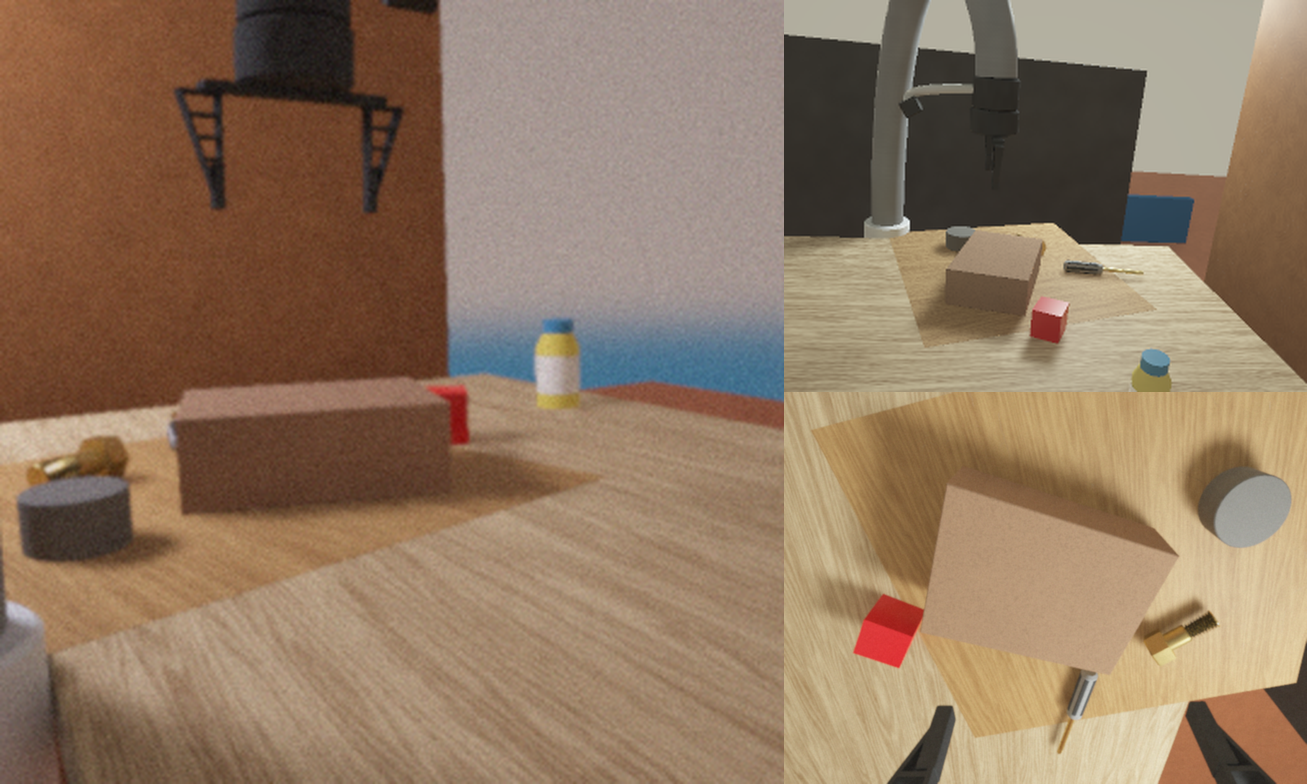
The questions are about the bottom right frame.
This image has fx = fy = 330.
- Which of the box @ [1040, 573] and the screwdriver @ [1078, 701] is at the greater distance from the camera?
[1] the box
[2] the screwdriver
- 2
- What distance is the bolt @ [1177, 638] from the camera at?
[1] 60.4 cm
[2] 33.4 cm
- 2
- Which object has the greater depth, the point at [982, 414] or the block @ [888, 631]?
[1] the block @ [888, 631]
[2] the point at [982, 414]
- 1
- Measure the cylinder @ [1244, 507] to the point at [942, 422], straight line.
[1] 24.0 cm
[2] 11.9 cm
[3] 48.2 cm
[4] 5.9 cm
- 1
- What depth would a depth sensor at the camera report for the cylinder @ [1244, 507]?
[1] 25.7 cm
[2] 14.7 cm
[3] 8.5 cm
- 1
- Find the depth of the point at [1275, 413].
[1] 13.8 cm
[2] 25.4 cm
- 2
